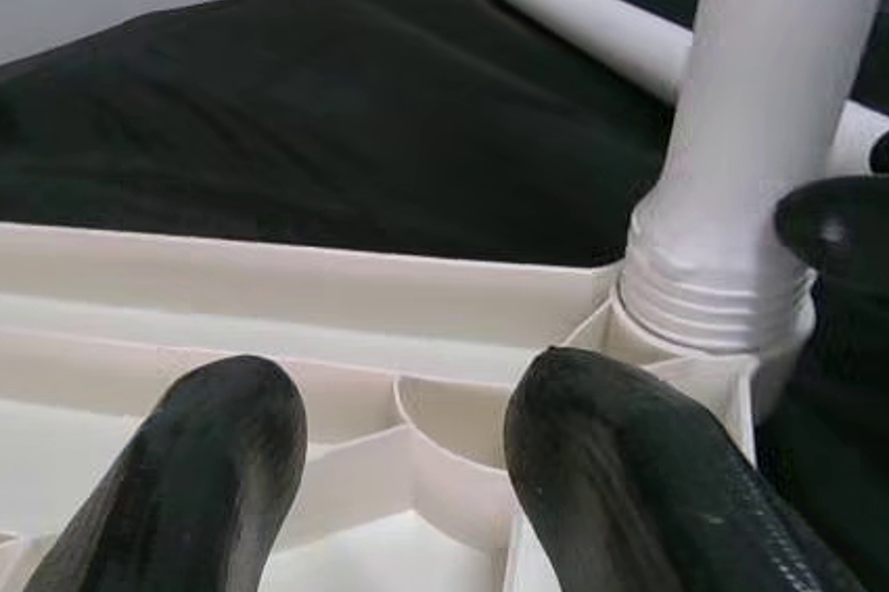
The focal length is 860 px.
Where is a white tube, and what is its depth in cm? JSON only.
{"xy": [689, 264], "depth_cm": 21.4}
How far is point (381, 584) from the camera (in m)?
0.21
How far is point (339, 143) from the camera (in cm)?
40.3
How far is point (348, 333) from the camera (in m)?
0.27
